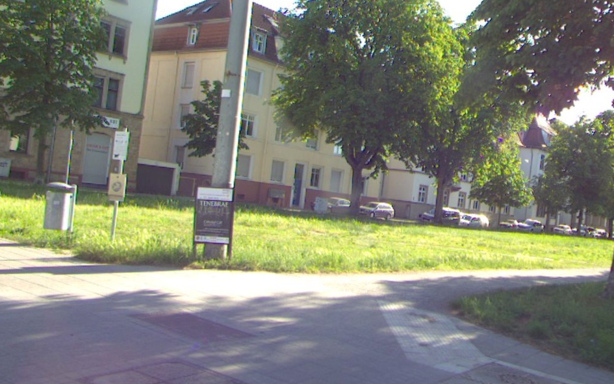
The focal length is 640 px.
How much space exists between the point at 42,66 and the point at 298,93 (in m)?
15.4

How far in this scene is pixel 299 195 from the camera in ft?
190

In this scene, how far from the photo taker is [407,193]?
69539 mm

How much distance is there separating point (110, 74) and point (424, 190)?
37.7 metres

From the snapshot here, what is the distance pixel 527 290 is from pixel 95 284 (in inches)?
277

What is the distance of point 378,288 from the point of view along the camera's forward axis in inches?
404

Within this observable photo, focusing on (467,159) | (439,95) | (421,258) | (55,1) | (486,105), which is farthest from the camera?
(467,159)

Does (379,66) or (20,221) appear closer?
(20,221)

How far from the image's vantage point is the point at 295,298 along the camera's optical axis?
28.5 feet

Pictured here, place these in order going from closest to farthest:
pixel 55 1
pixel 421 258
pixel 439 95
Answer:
pixel 421 258 → pixel 55 1 → pixel 439 95

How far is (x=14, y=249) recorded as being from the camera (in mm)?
10551

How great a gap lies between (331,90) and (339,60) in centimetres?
192

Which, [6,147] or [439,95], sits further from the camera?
[6,147]

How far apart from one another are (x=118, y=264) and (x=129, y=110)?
37508 millimetres

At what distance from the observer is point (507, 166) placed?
47.7 m

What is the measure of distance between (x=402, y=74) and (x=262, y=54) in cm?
1897

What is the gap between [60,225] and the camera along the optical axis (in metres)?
11.1

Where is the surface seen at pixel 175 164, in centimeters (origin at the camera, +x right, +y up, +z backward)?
(-1054, 218, -5532)

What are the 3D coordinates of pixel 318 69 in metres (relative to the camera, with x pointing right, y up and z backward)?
(0.85, 7.40, -40.97)

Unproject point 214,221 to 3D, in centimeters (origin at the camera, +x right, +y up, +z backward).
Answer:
(-143, -46, -1065)

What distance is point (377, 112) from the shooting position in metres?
37.7

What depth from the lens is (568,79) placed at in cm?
890

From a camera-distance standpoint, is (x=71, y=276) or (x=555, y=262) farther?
(x=555, y=262)
